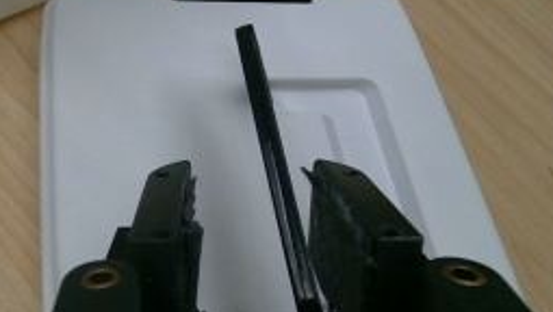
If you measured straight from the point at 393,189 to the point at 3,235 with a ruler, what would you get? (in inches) 6
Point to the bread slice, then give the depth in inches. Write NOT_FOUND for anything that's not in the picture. NOT_FOUND
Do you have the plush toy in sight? No.
